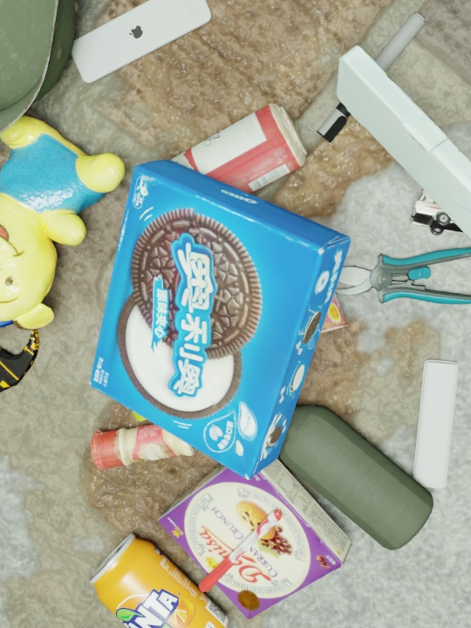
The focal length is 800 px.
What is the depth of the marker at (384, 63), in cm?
76.5
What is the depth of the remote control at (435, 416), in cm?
80.1
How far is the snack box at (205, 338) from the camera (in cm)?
73.0
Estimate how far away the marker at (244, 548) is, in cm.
79.5
